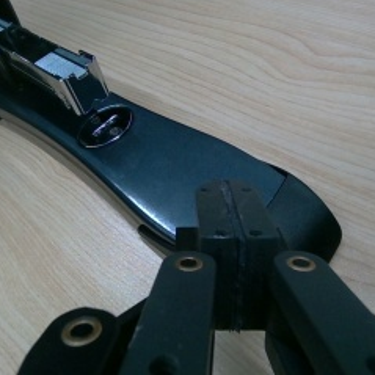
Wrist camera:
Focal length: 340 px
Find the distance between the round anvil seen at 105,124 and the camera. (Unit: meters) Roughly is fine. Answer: 0.16 meters or so.
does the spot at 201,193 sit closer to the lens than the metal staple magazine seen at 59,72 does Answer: yes
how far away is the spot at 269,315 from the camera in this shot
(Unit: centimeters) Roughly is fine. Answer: It's about 7 centimeters away.
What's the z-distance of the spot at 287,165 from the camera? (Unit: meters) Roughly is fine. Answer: 0.14 meters from the camera.
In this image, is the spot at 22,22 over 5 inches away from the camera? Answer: yes
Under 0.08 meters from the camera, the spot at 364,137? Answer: no
